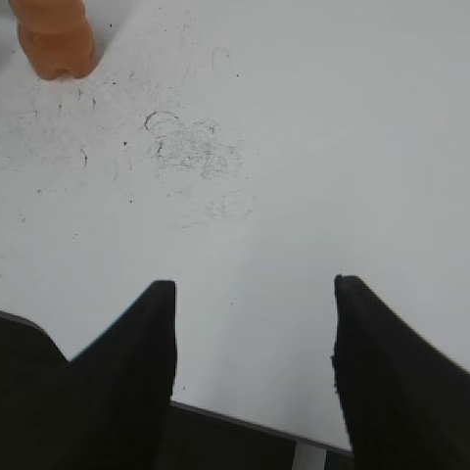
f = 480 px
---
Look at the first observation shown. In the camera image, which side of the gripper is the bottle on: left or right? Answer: Left
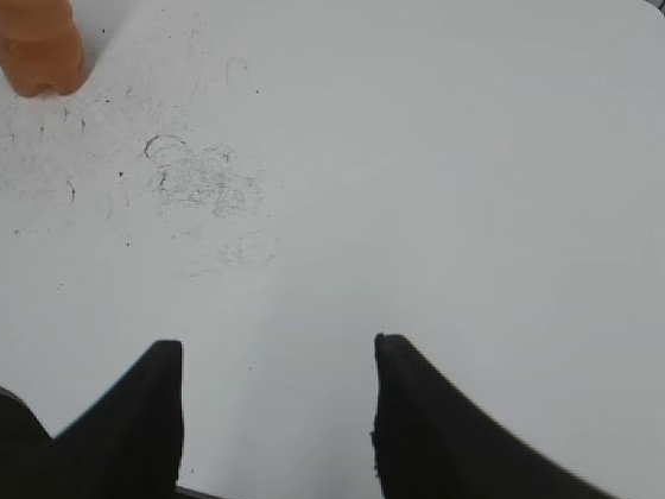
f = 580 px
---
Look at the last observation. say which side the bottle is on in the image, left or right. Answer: Left
